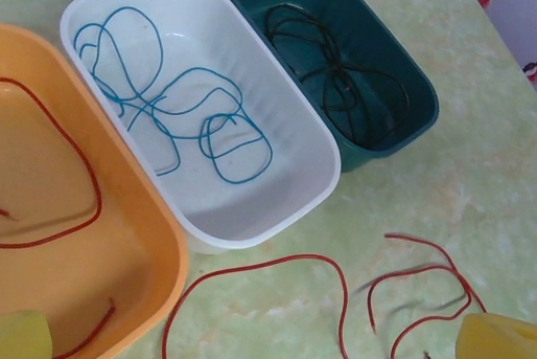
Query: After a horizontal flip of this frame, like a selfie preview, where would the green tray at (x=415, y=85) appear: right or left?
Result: left
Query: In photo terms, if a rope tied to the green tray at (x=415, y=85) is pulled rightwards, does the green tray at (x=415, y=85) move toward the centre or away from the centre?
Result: away from the centre
